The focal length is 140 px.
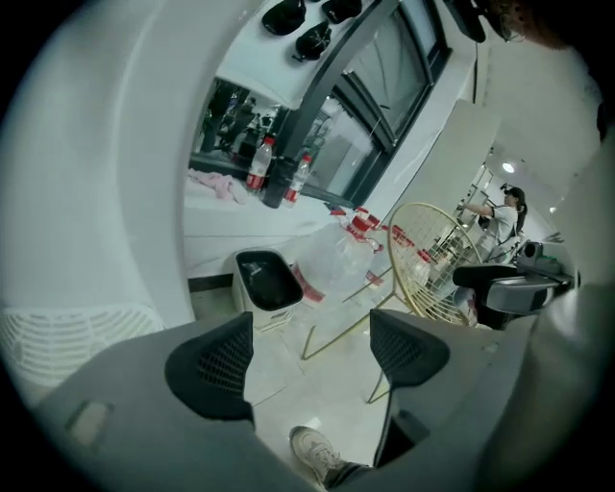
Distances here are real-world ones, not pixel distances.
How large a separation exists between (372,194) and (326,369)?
1363 mm

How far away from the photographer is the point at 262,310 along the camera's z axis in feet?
1.23

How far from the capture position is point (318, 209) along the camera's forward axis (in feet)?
2.73

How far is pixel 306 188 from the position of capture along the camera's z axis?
939 millimetres

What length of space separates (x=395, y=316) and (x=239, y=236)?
50.7 cm

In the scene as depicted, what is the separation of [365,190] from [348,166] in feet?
0.97

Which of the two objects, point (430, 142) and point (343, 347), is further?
point (430, 142)

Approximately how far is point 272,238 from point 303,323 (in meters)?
0.40

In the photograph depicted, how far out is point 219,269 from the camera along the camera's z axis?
49.7 centimetres

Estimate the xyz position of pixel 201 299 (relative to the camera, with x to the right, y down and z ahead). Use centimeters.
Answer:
(-44.5, 22.7, 47.6)

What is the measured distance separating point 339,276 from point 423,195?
3.508 feet

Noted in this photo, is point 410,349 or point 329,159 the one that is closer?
point 410,349

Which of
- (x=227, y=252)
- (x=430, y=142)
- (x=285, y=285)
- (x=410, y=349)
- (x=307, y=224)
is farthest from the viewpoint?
(x=430, y=142)

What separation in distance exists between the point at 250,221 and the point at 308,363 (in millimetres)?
596

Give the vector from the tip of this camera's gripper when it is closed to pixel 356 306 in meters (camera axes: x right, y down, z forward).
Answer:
(0.291, 0.370, 0.789)

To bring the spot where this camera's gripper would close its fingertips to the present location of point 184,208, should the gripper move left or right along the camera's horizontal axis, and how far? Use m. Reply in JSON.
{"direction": "left", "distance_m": 0.348}

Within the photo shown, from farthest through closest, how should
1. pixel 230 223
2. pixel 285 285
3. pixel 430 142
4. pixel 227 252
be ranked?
pixel 430 142 → pixel 285 285 → pixel 227 252 → pixel 230 223

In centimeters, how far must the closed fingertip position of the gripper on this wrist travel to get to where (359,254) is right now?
36.1

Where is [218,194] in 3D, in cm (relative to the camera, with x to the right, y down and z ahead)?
(-30.5, -15.8, 41.1)

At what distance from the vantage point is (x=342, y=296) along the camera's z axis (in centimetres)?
49.9

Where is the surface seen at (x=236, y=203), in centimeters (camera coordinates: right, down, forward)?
(-25.3, -13.3, 44.4)

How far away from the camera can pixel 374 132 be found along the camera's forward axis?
844 millimetres

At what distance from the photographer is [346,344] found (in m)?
0.63

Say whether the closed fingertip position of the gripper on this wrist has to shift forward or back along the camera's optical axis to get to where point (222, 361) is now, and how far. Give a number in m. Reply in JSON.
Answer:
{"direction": "back", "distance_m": 0.060}

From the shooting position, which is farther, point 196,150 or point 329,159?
point 329,159

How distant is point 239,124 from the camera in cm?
53.4

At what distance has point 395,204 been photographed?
1134mm
